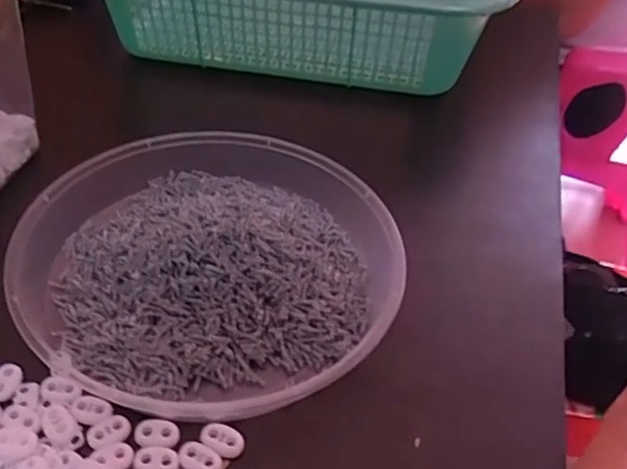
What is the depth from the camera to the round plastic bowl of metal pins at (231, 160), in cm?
39.7
